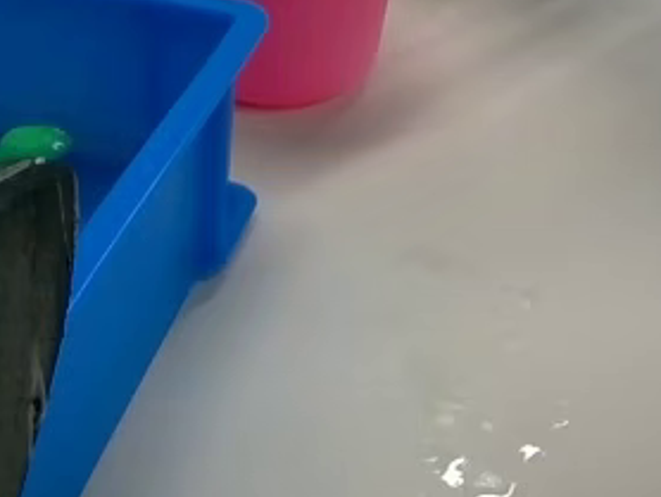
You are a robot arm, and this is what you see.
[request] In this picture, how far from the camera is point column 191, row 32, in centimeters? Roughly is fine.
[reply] 29 centimeters
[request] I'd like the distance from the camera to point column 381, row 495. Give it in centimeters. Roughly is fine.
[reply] 25 centimeters
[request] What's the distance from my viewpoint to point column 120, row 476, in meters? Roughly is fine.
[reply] 0.25 meters
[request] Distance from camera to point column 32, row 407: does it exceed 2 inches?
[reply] Yep
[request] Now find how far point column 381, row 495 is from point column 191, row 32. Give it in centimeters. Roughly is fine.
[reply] 15 centimeters
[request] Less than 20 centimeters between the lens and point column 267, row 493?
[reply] Nope
